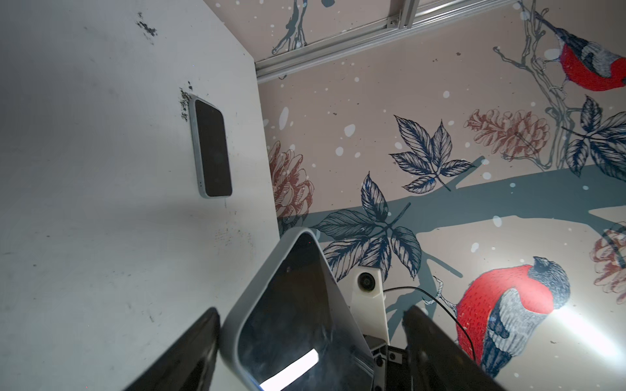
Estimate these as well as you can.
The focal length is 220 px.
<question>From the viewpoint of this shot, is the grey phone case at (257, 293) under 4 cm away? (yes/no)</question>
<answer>No</answer>
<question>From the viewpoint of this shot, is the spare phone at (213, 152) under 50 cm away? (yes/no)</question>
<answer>Yes</answer>
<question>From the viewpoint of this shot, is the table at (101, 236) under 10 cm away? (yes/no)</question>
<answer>No</answer>
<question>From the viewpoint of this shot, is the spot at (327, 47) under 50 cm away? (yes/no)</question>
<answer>No</answer>
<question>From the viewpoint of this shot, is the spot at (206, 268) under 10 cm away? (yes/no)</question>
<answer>No</answer>
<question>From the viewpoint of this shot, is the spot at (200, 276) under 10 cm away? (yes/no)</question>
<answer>No</answer>
